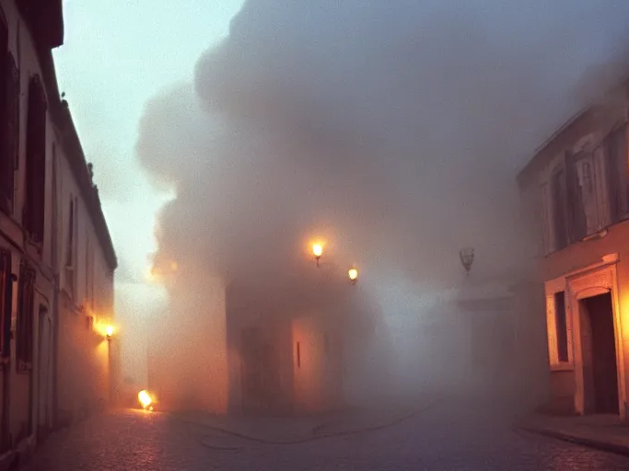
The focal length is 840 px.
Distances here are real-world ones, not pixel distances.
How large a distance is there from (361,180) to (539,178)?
9533 mm

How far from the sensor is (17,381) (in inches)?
501

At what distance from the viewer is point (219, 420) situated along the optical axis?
22.2 meters

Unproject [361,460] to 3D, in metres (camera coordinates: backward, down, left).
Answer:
(-12.42, 3.34, -0.70)

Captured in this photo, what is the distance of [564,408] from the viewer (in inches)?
792

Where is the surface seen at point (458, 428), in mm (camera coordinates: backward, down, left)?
(-18396, 4241, -3158)

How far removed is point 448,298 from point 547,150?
26.6 meters

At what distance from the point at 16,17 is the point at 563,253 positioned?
13593 mm

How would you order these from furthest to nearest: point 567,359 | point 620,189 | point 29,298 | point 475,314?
point 475,314 > point 567,359 > point 620,189 > point 29,298

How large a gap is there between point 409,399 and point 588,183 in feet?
53.0

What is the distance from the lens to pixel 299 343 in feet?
83.5

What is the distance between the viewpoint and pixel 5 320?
11.5 meters

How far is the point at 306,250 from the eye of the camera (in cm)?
2638

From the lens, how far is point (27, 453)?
1291cm

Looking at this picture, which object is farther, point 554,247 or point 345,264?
point 345,264

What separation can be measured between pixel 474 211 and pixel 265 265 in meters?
9.19

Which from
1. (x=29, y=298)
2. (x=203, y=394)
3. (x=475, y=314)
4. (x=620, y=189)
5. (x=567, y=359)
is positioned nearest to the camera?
(x=29, y=298)

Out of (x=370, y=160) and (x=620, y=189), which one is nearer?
(x=620, y=189)

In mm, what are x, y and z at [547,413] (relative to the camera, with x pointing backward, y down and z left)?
(-20859, 4448, -5816)

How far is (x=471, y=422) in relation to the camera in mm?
20028

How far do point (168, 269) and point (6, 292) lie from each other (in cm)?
1813

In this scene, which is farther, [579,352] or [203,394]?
[203,394]

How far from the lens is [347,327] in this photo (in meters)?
31.1
